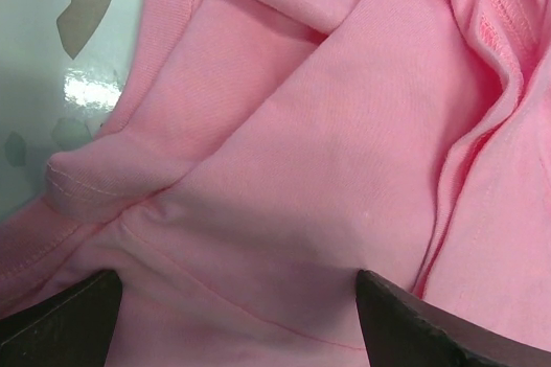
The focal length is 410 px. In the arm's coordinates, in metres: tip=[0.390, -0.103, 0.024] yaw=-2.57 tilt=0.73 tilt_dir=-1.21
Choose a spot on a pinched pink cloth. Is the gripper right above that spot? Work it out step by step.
Pinched pink cloth: pixel (325, 119)
Going straight down, the gripper lands at: (235, 278)
Gap right in the picture ≈ 0.031 m
Gap up in the picture ≈ 0.058 m
Picture right, in the arm's axes = (cos(yaw), sin(yaw)) = (cos(-2.57), sin(-2.57)) = (-0.841, -0.541)
Picture up, in the arm's axes = (-sin(yaw), cos(yaw)) = (0.541, -0.841)
Move = gap right × picture right + gap up × picture up = 0.031 × (-0.841, -0.541) + 0.058 × (0.541, -0.841) = (0.005, -0.066) m
Target = tip + move = (0.390, -0.103) + (0.005, -0.066) = (0.395, -0.169) m
Length of the move = √(0.005² + (-0.066)²) = 0.066 m
Lined up (within 0.02 m)? 0.066 ≥ 0.02, so no
